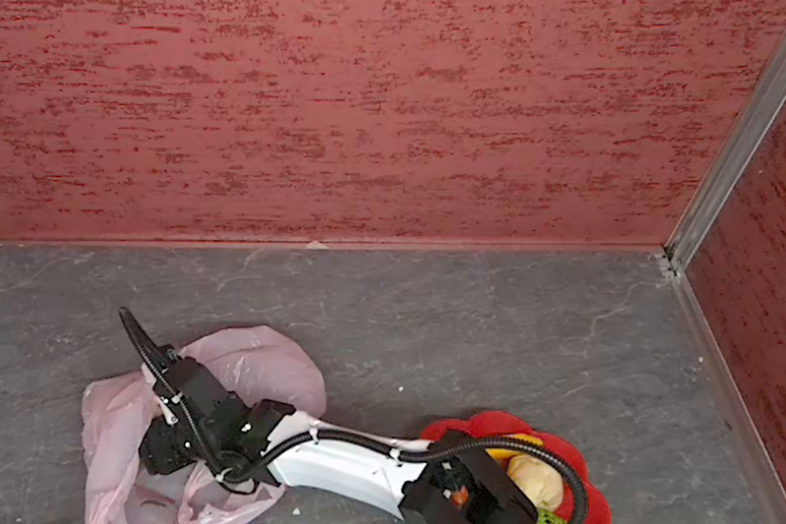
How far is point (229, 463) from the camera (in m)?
0.755
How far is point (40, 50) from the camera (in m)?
0.994
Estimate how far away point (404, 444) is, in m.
0.650
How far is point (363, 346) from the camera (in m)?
1.115
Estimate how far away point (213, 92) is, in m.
1.041
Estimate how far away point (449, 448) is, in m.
0.623
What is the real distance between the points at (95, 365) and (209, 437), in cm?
37.4
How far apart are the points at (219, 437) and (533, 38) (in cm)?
66.4
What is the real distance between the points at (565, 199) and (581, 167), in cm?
6.2
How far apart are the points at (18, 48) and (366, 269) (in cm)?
60.9
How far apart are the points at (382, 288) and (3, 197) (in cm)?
63.3
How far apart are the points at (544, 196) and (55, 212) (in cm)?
80.3
